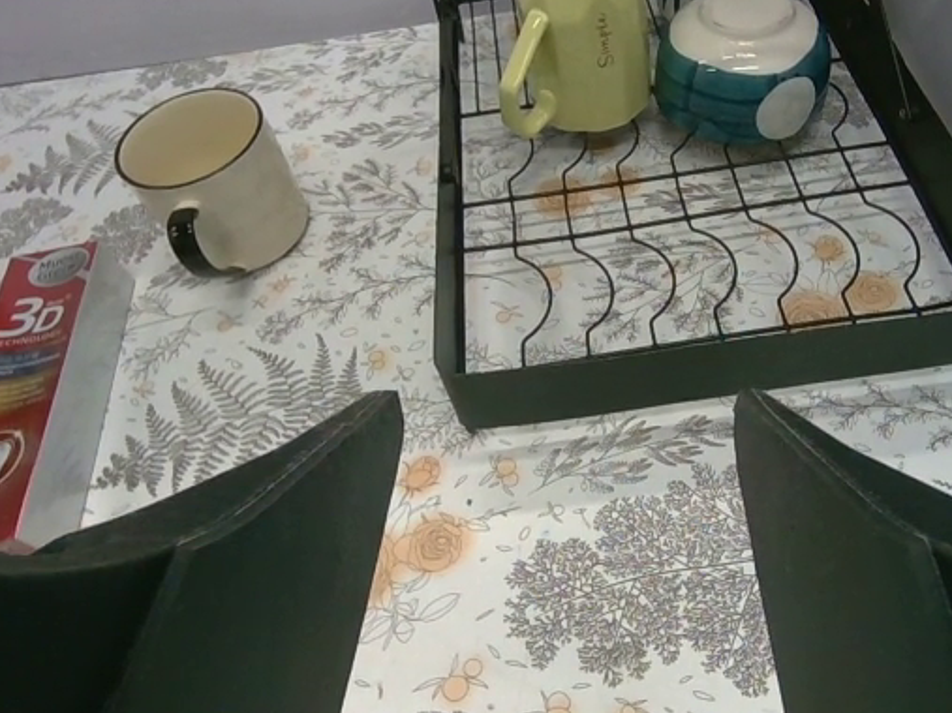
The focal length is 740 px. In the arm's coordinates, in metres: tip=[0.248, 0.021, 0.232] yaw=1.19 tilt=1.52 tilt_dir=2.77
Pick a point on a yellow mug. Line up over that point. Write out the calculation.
Yellow mug: pixel (581, 53)
Going straight down, the gripper lands at: (619, 656)
Error right in the picture ≈ -0.008 m
Error up in the picture ≈ 0.322 m
Picture right, in the arm's axes = (cos(yaw), sin(yaw)) = (cos(1.19), sin(1.19)) = (0.372, 0.928)
Picture up, in the arm's axes = (-sin(yaw), cos(yaw)) = (-0.928, 0.372)
Move = error right × picture right + error up × picture up = -0.008 × (0.372, 0.928) + 0.322 × (-0.928, 0.372) = (-0.302, 0.112) m
Target = tip + move = (0.248, 0.021) + (-0.302, 0.112) = (-0.054, 0.133) m
Distance to move = √((-0.302)² + 0.112²) = 0.322 m
Lined up already (within 0.02 m)? 0.322 ≥ 0.02, so no
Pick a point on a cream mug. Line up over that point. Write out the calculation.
Cream mug: pixel (218, 188)
Going straight down, the gripper lands at: (619, 656)
Error right in the picture ≈ -0.217 m
Error up in the picture ≈ 0.235 m
Picture right, in the arm's axes = (cos(yaw), sin(yaw)) = (cos(1.19), sin(1.19)) = (0.372, 0.928)
Picture up, in the arm's axes = (-sin(yaw), cos(yaw)) = (-0.928, 0.372)
Move = error right × picture right + error up × picture up = -0.217 × (0.372, 0.928) + 0.235 × (-0.928, 0.372) = (-0.299, -0.114) m
Target = tip + move = (0.248, 0.021) + (-0.299, -0.114) = (-0.051, -0.093) m
Distance to move = √((-0.299)² + (-0.114)²) = 0.320 m
Lined up already (within 0.02 m)? 0.320 ≥ 0.02, so no
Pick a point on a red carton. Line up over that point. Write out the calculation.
Red carton: pixel (47, 357)
Going straight down, the gripper lands at: (619, 656)
Error right in the picture ≈ -0.312 m
Error up in the picture ≈ 0.151 m
Picture right, in the arm's axes = (cos(yaw), sin(yaw)) = (cos(1.19), sin(1.19)) = (0.372, 0.928)
Picture up, in the arm's axes = (-sin(yaw), cos(yaw)) = (-0.928, 0.372)
Move = error right × picture right + error up × picture up = -0.312 × (0.372, 0.928) + 0.151 × (-0.928, 0.372) = (-0.256, -0.233) m
Target = tip + move = (0.248, 0.021) + (-0.256, -0.233) = (-0.008, -0.212) m
Distance to move = √((-0.256)² + (-0.233)²) = 0.346 m
Lined up already (within 0.02 m)? 0.346 ≥ 0.02, so no
